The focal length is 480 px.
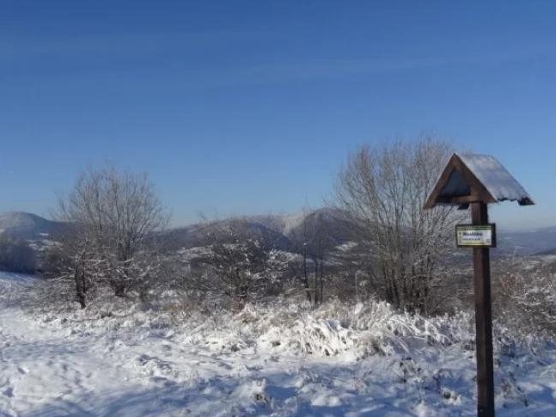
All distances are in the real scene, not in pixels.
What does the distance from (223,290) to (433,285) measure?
22.1ft

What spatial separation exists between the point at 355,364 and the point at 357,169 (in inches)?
355

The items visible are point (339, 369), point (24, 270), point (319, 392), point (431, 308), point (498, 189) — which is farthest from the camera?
point (24, 270)

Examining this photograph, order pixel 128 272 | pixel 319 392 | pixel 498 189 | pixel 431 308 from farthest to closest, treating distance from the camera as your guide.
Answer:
pixel 128 272 > pixel 431 308 > pixel 319 392 > pixel 498 189

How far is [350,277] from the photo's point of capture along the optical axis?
17.0 metres

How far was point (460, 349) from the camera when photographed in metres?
8.80

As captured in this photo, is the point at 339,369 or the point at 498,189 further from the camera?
the point at 339,369

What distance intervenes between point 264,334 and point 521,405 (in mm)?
5154

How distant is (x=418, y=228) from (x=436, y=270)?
4.73 ft

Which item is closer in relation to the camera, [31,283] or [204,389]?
[204,389]

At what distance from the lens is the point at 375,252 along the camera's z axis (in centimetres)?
1621

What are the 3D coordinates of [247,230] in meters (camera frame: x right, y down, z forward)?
(-1.01, 0.73, 15.67)

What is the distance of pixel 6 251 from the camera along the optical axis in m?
53.7

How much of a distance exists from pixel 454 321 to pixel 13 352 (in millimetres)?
9325

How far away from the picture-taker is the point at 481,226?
4.69 meters

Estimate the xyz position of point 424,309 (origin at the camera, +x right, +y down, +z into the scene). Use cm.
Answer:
(451, 314, 1521)

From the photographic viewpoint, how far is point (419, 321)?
9636 mm

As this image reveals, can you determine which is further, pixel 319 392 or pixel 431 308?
pixel 431 308

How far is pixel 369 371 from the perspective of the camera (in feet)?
25.1

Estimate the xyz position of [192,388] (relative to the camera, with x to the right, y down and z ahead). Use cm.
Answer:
(-124, 259, 694)

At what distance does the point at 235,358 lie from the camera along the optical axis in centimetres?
871

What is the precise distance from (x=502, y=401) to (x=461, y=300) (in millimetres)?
9726

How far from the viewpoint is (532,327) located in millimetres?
11393
